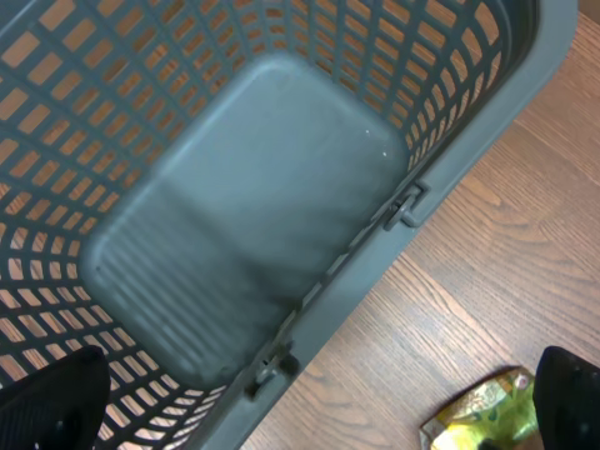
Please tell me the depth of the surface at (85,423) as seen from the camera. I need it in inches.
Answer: approx. 3.5 in
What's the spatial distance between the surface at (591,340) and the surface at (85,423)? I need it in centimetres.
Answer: approx. 50.2 cm
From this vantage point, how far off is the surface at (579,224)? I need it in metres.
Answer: approx. 0.448 m
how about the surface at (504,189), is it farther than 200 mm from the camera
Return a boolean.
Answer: true
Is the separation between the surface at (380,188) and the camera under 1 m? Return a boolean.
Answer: true
